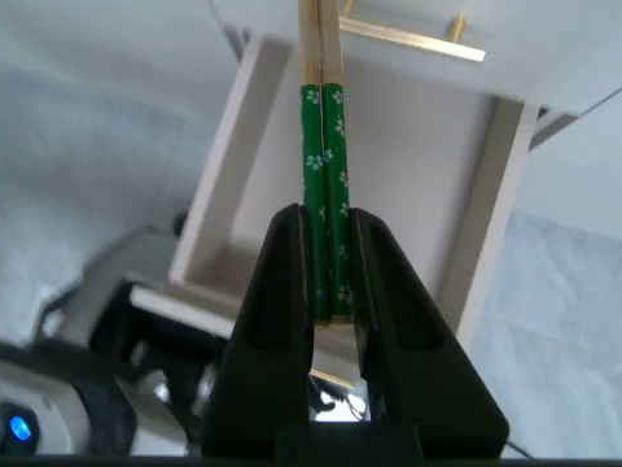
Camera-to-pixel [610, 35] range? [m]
0.300
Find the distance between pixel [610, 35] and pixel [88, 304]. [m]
0.871
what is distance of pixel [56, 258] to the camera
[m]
1.068
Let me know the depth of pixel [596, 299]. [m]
0.891
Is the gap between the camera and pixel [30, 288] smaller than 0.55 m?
no
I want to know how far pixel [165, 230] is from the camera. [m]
1.031
